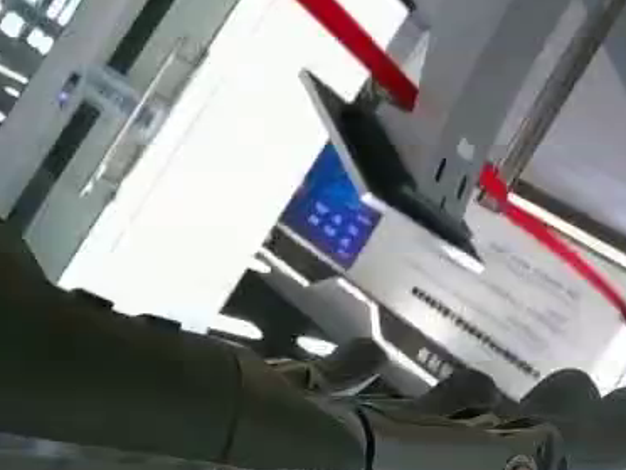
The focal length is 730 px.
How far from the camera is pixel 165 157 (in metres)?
3.429

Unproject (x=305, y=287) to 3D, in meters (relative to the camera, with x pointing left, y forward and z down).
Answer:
(0.046, 8.427, 0.582)

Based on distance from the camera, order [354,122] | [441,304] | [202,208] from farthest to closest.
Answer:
1. [441,304]
2. [202,208]
3. [354,122]

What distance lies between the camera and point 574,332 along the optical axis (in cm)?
704.7

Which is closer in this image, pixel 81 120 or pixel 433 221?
pixel 433 221

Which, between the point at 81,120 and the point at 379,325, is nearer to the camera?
the point at 81,120

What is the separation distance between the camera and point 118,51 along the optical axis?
147.64 inches

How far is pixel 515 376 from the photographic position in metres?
7.308

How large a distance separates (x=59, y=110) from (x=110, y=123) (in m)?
0.463

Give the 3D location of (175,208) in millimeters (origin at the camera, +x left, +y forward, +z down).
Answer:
(614, 3602, -129)

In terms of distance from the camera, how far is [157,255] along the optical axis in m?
3.654

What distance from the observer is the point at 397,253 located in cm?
828.5

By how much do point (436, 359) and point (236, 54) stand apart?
16.952 feet

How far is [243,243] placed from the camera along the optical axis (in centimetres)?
398.8

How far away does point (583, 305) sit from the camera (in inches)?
277.23

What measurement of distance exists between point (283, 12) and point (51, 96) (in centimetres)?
122.6

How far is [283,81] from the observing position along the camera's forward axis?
12.073 feet

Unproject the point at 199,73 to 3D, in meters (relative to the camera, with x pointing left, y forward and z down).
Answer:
(0.479, 3.337, -0.711)

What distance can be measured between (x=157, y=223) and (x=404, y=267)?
16.302 ft

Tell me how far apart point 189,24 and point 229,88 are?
32.9 centimetres

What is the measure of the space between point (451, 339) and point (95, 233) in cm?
510.7

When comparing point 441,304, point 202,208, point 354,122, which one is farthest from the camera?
point 441,304
